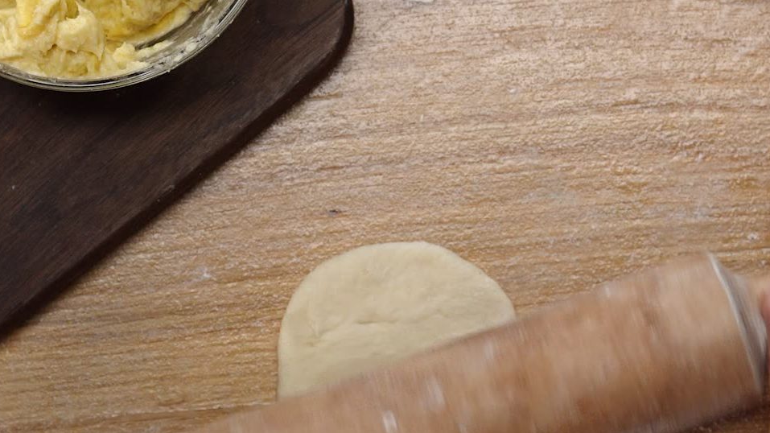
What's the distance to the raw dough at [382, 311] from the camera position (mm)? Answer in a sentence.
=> The raw dough at [382, 311] appears at a camera distance of 572 millimeters.
